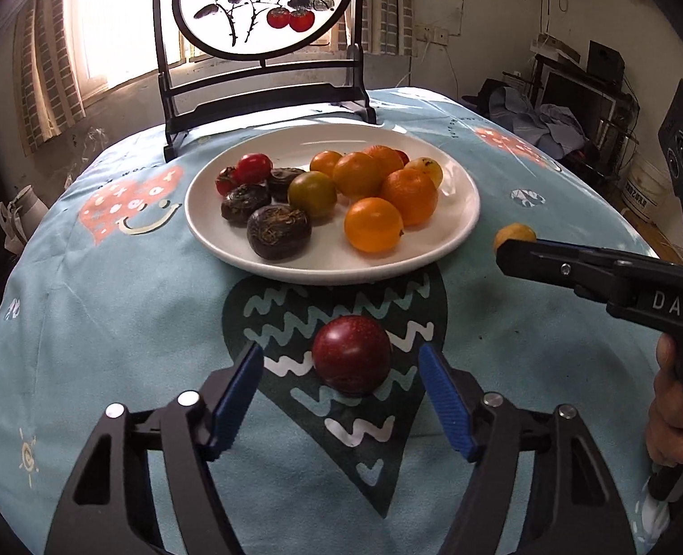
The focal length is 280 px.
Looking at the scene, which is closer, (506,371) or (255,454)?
(255,454)

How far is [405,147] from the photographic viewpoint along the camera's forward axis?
0.951 ft

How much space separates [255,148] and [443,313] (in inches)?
10.29

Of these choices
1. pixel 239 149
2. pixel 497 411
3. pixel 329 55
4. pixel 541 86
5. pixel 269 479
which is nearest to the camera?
pixel 497 411

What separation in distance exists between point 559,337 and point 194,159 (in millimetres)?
435

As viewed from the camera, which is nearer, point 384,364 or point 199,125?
point 384,364

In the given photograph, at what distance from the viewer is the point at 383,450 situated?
115 millimetres

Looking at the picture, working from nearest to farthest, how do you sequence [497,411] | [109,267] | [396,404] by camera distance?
1. [497,411]
2. [396,404]
3. [109,267]

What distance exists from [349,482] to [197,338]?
0.12m

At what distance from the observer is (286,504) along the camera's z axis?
95mm

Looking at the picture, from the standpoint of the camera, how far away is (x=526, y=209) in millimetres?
241

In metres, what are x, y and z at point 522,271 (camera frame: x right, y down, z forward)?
(0.088, -0.002, 0.113)

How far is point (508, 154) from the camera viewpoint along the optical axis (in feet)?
1.09

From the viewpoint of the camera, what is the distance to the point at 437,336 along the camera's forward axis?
0.521 ft

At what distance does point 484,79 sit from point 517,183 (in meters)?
1.28

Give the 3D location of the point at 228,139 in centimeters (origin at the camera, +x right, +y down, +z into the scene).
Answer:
(-16.7, -20.2, 34.5)

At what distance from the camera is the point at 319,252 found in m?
0.19

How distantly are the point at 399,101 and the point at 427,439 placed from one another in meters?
0.62

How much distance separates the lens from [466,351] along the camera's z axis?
0.494 ft

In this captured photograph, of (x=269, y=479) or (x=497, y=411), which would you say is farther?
(x=269, y=479)

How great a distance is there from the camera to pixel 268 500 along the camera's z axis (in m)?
0.10

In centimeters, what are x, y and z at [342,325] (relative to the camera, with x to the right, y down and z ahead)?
(0.1, 2.2, 12.8)

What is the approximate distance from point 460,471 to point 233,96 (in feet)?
1.79
